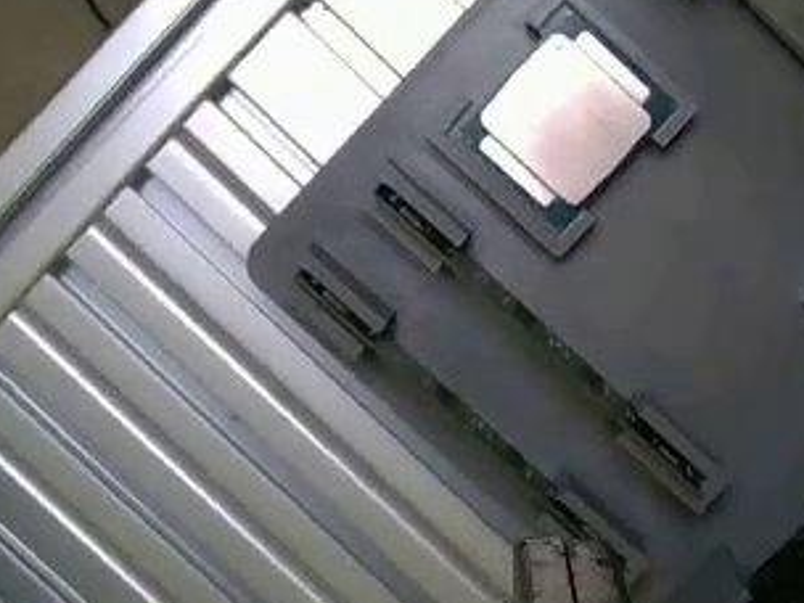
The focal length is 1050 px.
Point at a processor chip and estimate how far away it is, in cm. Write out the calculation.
Position in the image: (567, 115)
Endpoints: (522, 164), (621, 64)
Apparent size = sqrt((621 - 522)**2 + (164 - 64)**2) = 141 px
Real size ~ 4.3 cm
Depth = focal length * real size / apparent size = 1050 * 4.3 / 141 = 32.0 cm
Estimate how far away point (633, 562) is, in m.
0.326
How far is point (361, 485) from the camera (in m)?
0.352
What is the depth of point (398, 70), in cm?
34.2
